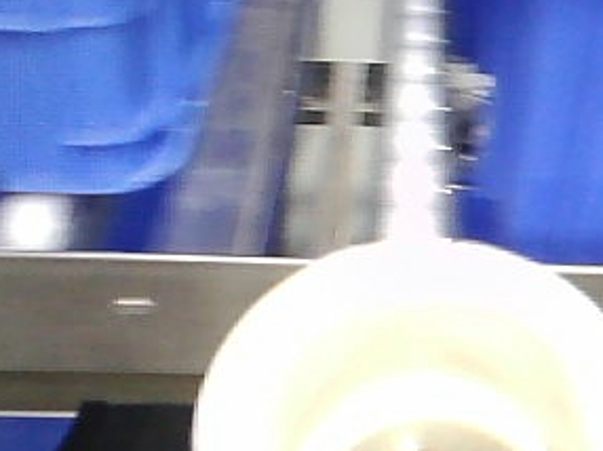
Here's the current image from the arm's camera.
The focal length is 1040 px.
Guess how far the spot at <121, 424> is from the lens.
Depth: 10.8 centimeters.
Which is nearer to us in this shot, the spot at <448, 253> or the spot at <70, 401>?
The spot at <448, 253> is in front.
Straight-line distance, the spot at <382, 422> to the spot at <70, 401>?
About 38.6 centimeters, straight-line.
How far is the spot at <382, 422> from where the picture was taken?
11.1 centimeters.
Which is further off, the spot at <83, 38> or the spot at <580, 416>?
My answer is the spot at <83, 38>.
What distance is the spot at <190, 380> from the camera at?
It's about 46.4 centimeters away.
Can you measure the spot at <83, 38> to the spot at <580, 416>?
That's roughly 36.3 centimeters.
How far are the spot at <448, 253> and the spot at <190, 380> from each other?
Straight line: 36.2 centimeters.
